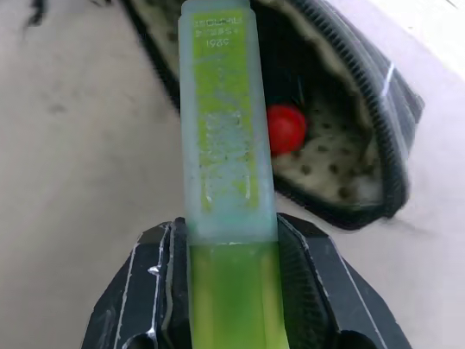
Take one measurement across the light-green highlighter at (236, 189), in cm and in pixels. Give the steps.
True span ≈ 2.4 cm
Edges: (186, 194), (272, 187)
Span in pixels = √((272 − 186)² + (194 − 187)²) = 86 px
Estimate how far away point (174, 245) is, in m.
0.081
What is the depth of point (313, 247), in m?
0.072
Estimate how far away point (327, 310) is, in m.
0.060
